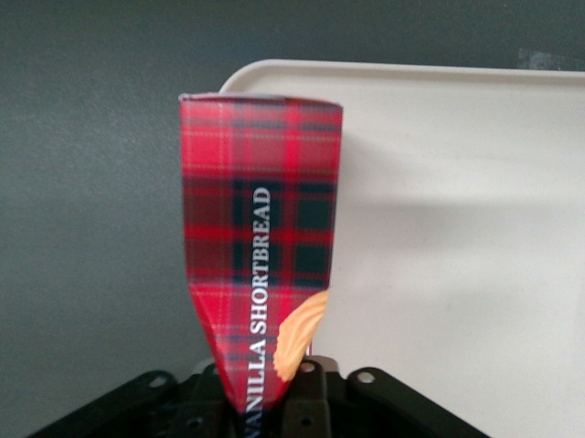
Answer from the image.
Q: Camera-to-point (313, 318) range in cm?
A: about 9.0 cm
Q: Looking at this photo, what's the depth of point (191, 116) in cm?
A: about 7.8 cm
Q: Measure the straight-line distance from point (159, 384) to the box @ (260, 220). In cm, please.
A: about 6.4 cm
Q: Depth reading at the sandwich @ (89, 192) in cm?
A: no sandwich in view
